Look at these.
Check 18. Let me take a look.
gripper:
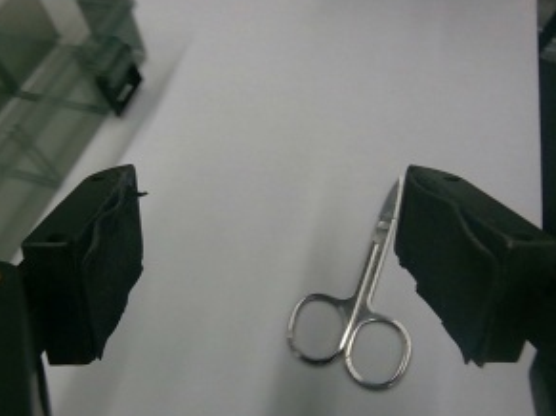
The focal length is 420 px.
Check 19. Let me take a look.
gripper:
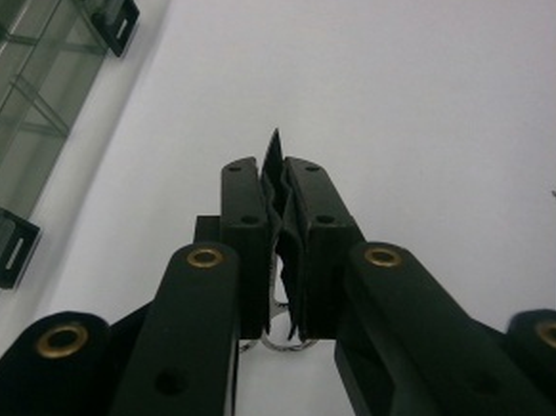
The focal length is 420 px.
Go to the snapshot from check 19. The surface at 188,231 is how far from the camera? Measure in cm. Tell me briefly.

16.5 centimetres.

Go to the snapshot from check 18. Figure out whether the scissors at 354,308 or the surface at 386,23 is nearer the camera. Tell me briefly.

The scissors at 354,308 is nearer the lens.

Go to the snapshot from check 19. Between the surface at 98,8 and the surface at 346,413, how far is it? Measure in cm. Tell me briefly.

roughly 18.9 centimetres

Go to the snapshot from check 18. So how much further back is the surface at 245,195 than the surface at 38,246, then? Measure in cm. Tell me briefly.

11.5 centimetres.

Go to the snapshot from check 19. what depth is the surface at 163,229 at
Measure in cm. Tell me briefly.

Somewhere near 16.6 centimetres.

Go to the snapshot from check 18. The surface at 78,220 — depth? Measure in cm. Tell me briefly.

The surface at 78,220 sits about 7.7 centimetres away.

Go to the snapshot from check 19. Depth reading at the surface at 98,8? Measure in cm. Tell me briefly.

17.5 centimetres.

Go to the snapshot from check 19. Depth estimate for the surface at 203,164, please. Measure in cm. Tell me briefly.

I'd estimate 17.6 centimetres.

